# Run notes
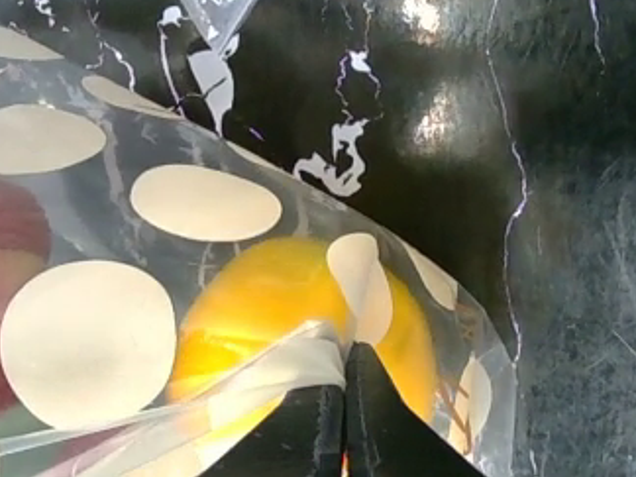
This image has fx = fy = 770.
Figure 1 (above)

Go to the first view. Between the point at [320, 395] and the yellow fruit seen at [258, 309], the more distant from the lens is the yellow fruit seen at [258, 309].
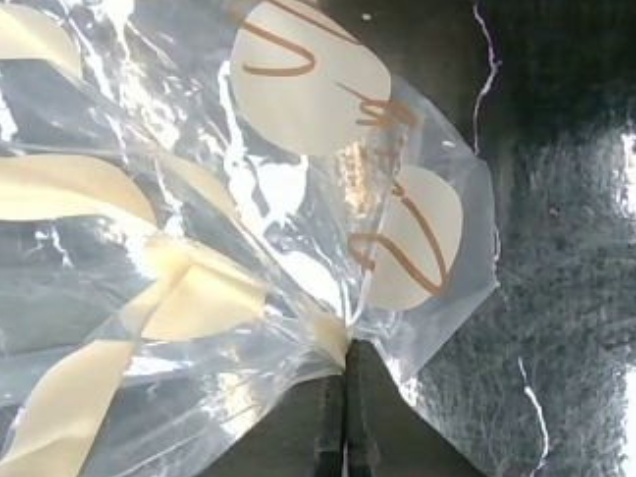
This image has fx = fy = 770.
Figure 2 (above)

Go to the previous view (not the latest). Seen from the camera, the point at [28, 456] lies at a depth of 0.120 metres.
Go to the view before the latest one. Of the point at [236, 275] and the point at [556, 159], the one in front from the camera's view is the point at [236, 275].
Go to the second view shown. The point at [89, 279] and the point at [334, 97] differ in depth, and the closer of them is the point at [334, 97].
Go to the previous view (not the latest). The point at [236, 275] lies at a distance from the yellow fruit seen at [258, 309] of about 0.009 metres.
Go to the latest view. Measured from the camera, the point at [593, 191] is 0.166 metres away.
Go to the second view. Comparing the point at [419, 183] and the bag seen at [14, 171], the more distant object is the bag seen at [14, 171].
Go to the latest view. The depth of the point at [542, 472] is 0.215 metres.
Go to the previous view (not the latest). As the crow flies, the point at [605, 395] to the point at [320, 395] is 0.111 metres.
